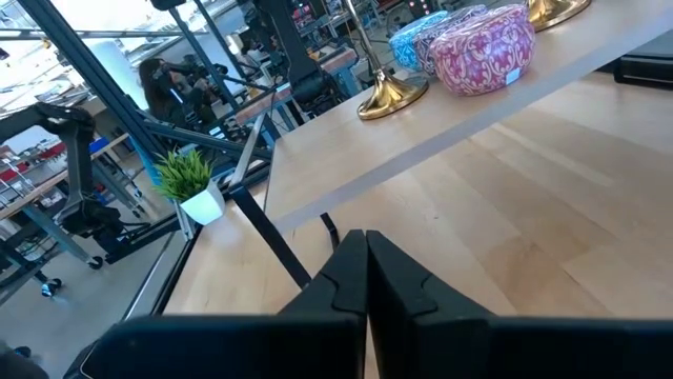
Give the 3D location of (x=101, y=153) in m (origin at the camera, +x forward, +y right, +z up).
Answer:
(4.929, -3.397, 0.492)

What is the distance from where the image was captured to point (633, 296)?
220mm

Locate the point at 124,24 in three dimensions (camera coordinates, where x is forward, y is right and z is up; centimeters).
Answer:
(285.1, -177.3, 136.6)

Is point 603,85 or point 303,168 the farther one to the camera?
point 603,85

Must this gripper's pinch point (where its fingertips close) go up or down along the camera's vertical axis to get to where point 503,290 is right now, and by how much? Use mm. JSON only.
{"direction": "down", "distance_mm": 63}

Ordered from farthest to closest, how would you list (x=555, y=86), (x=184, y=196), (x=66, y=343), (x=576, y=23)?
(x=66, y=343) → (x=184, y=196) → (x=576, y=23) → (x=555, y=86)

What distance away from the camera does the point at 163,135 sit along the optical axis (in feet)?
2.36

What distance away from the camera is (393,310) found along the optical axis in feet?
0.23

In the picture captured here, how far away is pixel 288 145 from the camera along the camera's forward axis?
355 mm

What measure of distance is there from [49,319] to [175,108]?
2.71 meters

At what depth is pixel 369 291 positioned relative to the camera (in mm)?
86

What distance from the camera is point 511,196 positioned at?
0.35 metres

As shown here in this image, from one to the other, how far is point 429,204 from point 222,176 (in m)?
0.69

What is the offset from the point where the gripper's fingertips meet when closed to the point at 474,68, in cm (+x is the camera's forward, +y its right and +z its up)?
(10.2, 7.6, 9.2)

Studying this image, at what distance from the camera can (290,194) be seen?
249 mm

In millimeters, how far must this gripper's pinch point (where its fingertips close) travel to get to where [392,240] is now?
286

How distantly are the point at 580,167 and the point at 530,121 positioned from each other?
13.3cm

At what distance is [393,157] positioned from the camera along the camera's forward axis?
0.21 meters

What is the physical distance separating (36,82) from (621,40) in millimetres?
5636

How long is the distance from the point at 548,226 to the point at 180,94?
2.18 meters

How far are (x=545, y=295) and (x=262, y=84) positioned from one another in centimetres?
205.5

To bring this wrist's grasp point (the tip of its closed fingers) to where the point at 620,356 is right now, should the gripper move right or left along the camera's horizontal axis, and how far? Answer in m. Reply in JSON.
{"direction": "right", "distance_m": 0.020}

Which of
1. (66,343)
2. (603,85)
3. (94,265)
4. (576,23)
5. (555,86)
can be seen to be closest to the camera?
(555,86)

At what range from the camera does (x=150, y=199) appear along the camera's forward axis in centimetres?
508.8

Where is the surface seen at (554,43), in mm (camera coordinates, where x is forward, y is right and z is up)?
(236, 153, 100)

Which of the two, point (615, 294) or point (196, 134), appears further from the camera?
point (196, 134)
